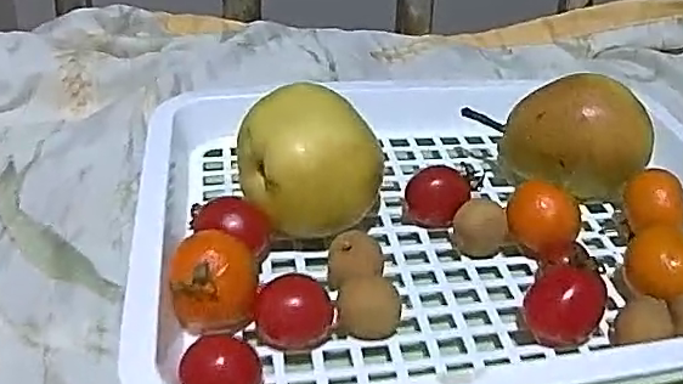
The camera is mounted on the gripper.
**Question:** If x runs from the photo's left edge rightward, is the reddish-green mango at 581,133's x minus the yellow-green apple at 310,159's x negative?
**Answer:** no

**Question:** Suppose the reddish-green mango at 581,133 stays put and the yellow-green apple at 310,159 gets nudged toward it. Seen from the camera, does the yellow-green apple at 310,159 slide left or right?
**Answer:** right

